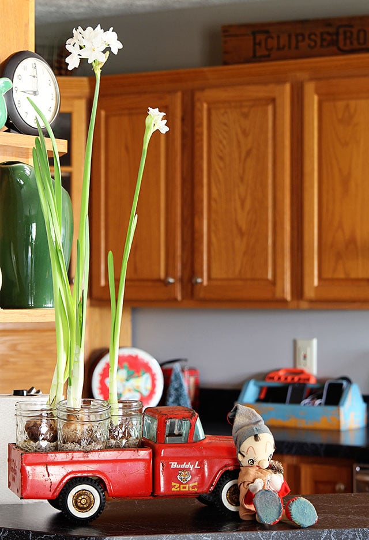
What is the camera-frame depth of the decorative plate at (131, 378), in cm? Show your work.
Edges: (91, 378), (163, 378)
True size parallel to the image plane ≈ 22.0 cm
Size in pixels = 163 - 91 = 72 px
Focal length ≈ 1340 px
Depth = focal length × true size / size in pixels = 1340 × 22.0 / 72 = 409.4 cm
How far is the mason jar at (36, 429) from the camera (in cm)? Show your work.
Edges: (36, 401), (36, 452)
True size parallel to the image plane ≈ 8.2 cm
Size in pixels = 452 - 401 = 51 px
Depth = focal length × true size / size in pixels = 1340 × 8.2 / 51 = 215.5 cm
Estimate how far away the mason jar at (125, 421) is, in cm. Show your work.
Edges: (125, 400), (125, 448)
True size parallel to the image plane ≈ 7.9 cm
Size in pixels = 448 - 400 = 48 px
Depth = focal length × true size / size in pixels = 1340 × 7.9 / 48 = 220.5 cm
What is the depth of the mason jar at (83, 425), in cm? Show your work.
Edges: (57, 425), (109, 425)
True size parallel to the image plane ≈ 8.3 cm
Size in pixels = 109 - 57 = 52 px
Depth = focal length × true size / size in pixels = 1340 × 8.3 / 52 = 213.9 cm
